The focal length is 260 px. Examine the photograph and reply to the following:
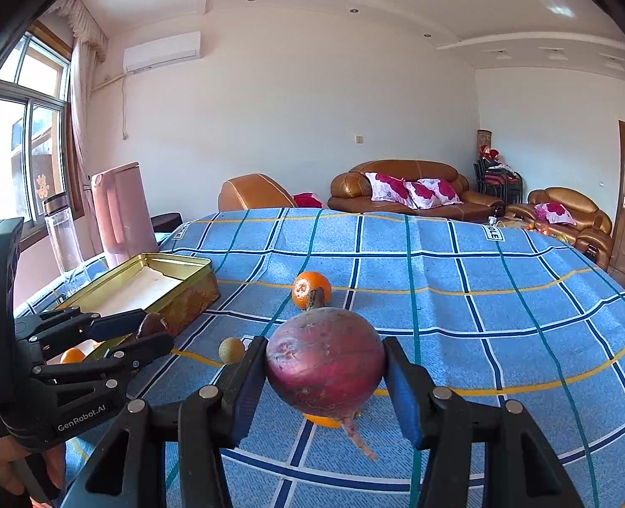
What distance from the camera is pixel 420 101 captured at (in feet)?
9.351

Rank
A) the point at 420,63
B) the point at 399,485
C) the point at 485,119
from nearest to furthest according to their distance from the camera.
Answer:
the point at 399,485, the point at 420,63, the point at 485,119

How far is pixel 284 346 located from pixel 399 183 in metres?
2.598

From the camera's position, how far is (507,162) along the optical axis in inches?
119.90

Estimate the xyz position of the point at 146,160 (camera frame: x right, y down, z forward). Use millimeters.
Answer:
(-1618, -941, 2008)

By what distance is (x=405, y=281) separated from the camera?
1.067ft

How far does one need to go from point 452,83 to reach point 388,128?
1666 millimetres

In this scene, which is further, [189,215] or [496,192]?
[496,192]

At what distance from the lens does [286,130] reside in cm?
245.0

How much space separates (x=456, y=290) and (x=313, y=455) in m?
0.262

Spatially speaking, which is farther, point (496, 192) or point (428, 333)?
point (496, 192)

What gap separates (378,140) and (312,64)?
3.966ft

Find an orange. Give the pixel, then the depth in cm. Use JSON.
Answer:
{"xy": [309, 285], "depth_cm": 27.9}

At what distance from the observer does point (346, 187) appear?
2.556 metres

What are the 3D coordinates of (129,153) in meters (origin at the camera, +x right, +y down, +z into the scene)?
(-1.785, -1.020, 1.903)

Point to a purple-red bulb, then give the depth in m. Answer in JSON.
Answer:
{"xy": [325, 362], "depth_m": 0.086}

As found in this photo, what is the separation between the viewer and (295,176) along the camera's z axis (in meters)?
2.654

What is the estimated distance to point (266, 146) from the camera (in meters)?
2.436

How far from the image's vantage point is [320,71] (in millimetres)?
2324
